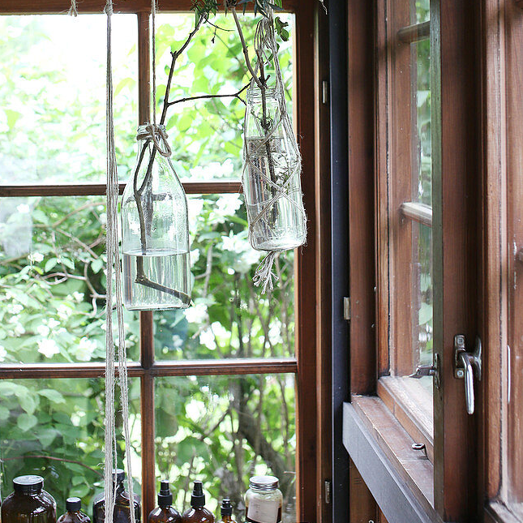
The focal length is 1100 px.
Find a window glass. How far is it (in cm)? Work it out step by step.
Pixel: (228, 292)
Edge pixels: (222, 195), (231, 356)
Size in the image = √((231 - 222)² + (356 - 195)²) = 161 px
Actual size ≈ 29.4 cm
Distance from the camera = focal length · actual size / size in the image = 1100 · 29.4 / 161 = 200.9 cm
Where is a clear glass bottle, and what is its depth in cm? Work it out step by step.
Pixel: (154, 229)
Edge pixels: (151, 126), (158, 308)
Size in the image = √((158 - 151)² + (308 - 126)²) = 182 px
Actual size ≈ 24.7 cm
Distance from the camera = focal length · actual size / size in the image = 1100 · 24.7 / 182 = 149.3 cm
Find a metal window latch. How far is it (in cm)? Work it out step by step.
Pixel: (468, 369)
Edge pixels: (463, 335), (472, 414)
Size in the image = √((472 - 463)² + (414 - 335)²) = 80 px
Actual size ≈ 10.3 cm
Distance from the camera = focal length · actual size / size in the image = 1100 · 10.3 / 80 = 141.6 cm
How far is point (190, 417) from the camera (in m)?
1.991
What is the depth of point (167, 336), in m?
2.002
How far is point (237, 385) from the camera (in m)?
2.007
